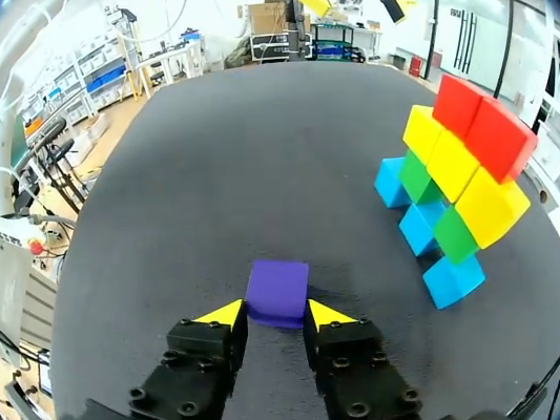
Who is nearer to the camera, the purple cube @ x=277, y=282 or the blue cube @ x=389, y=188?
purple cube
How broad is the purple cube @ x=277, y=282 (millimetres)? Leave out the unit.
27
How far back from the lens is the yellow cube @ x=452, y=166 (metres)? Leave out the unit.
0.090
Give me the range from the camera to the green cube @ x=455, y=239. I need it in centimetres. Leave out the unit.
9.9
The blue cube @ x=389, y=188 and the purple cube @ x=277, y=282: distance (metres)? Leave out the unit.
0.123
